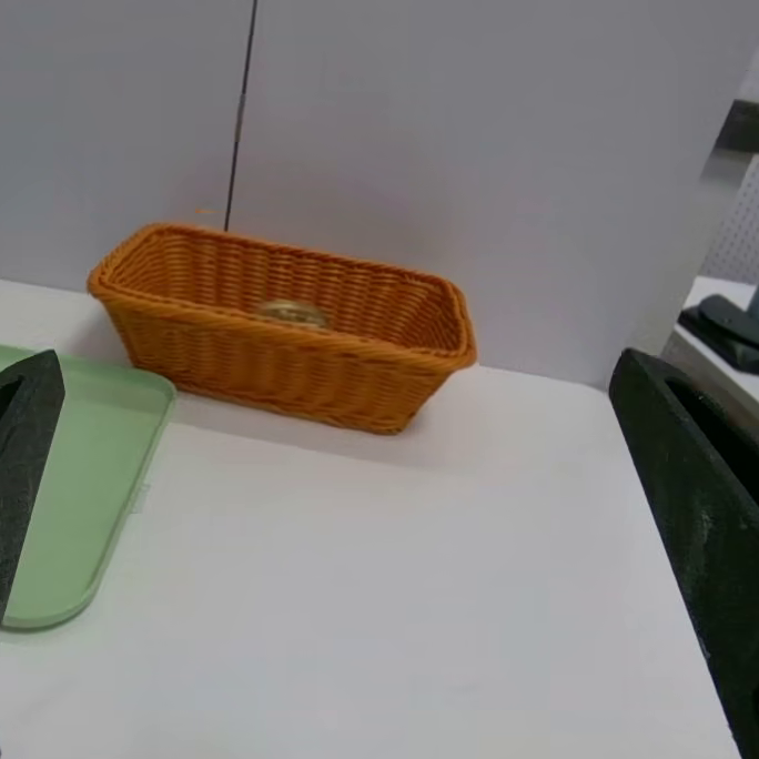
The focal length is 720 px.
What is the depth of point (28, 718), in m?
0.310
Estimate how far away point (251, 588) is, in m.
0.400
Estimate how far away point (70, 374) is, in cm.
56.5
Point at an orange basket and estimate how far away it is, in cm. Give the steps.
Position in the image: (279, 353)
Edges: (88, 291), (466, 366)
Span in pixels = √((466 - 88)² + (366 - 291)²) = 385 px
Physical span ≈ 27.0 cm
Distance from the camera = focal length · physical span / span in pixels = 720 · 27.0 / 385 = 50.5 cm
